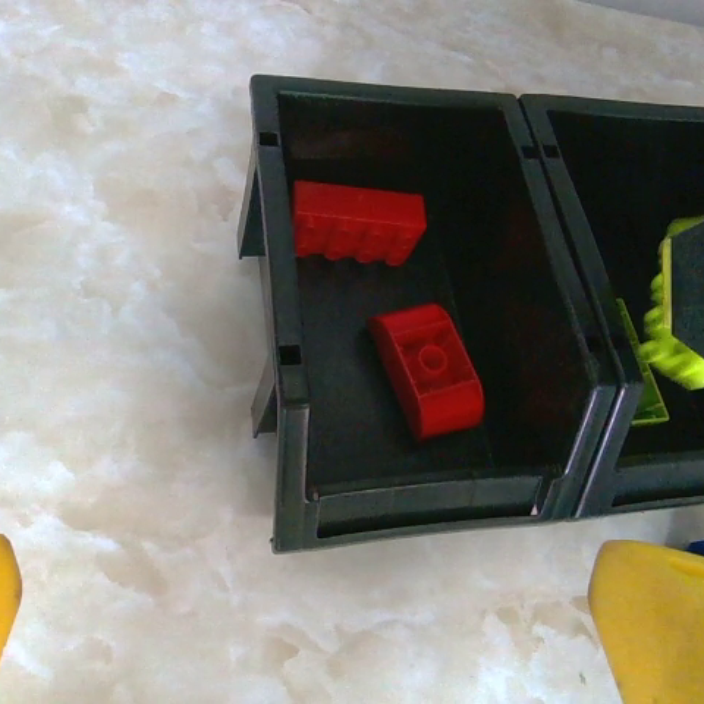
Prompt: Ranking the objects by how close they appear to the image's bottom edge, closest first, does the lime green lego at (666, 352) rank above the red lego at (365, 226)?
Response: Yes.

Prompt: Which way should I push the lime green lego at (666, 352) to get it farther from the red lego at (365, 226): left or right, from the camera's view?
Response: Right.

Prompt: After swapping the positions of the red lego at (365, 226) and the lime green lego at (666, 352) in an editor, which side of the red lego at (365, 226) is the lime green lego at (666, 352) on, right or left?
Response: Left.

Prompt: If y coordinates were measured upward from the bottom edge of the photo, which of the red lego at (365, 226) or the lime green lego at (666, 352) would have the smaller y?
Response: The lime green lego.

